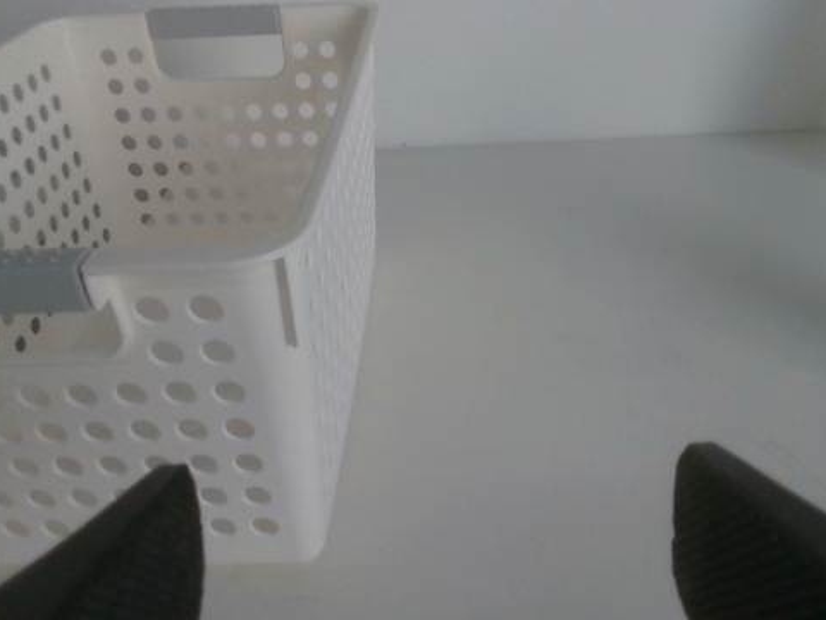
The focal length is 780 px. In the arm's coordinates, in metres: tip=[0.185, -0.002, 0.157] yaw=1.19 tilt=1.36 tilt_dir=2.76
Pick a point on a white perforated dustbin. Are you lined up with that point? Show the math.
White perforated dustbin: pixel (128, 295)
Spot straight below the gripper: below the picture
Error right in the picture: about -0.083 m
Error up in the picture: about 0.096 m
Picture right, in the arm's axes = (cos(yaw), sin(yaw)) = (cos(1.19), sin(1.19)) = (0.372, 0.928)
Picture up, in the arm's axes = (-sin(yaw), cos(yaw)) = (-0.928, 0.372)
Move = error right * picture right + error up * picture up = -0.083 * (0.372, 0.928) + 0.096 * (-0.928, 0.372) = (-0.120, -0.041) m
Goal = tip + move = (0.185, -0.002) + (-0.120, -0.041) = (0.065, -0.043) m
Distance to move = sqrt((-0.120)^2 + (-0.041)^2) = 0.127 m
Lined up (within 0.02 m)? 0.127 >= 0.02, so no
